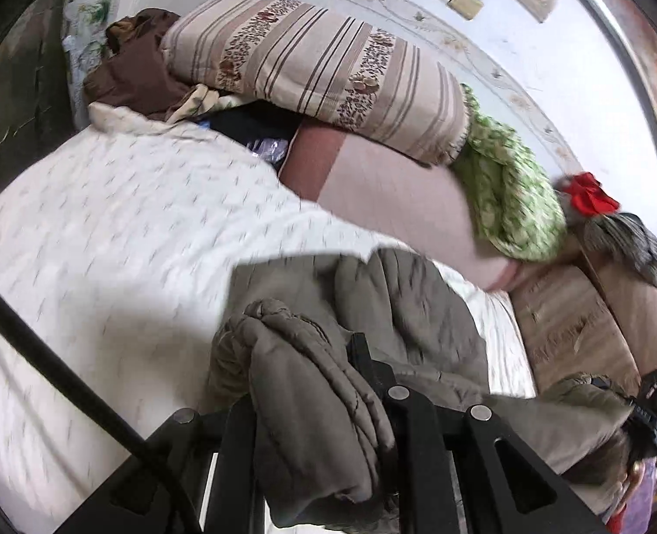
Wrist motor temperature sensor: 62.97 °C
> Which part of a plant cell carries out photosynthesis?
The chloroplast
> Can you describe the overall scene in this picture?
A black gripper is working over a bed covered with a white sheet that has small grey marks. Bulky grey-brown padded fabric is bunched up at the gripper. Pillows, a green patterned cloth, a cardboard box and other fabrics are piled around the far side of the bed.
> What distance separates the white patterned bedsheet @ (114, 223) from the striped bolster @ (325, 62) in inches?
19.8 inches
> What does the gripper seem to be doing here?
Handling a padded garment on a bed
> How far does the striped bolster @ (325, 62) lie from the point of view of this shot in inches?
17.5 inches
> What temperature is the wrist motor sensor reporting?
62.97 °C
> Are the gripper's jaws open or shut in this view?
They look closed on the fabric
